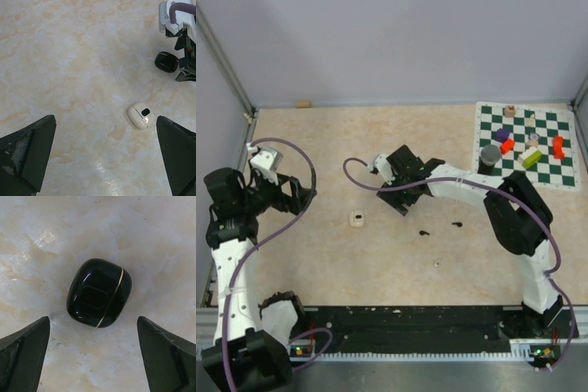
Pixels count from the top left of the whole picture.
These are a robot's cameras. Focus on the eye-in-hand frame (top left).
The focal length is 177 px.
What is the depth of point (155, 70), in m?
0.416
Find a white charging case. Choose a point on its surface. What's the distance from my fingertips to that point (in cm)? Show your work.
Where the fingertips would meet: pixel (104, 121), depth ≈ 14.9 cm
White charging case: pixel (140, 115), depth ≈ 34.9 cm
Forward = object depth - fingertip depth = 34.9 - 14.9 = 20.0 cm
Right of the fingertips ≈ 7.1 cm
Down from the fingertips ≈ 1.6 cm
Distance = √(forward² + right² + down²) = √(20.0² + 7.1² + 1.6²) = 21.3 cm
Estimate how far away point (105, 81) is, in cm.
39.6
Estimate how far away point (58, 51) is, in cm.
41.3
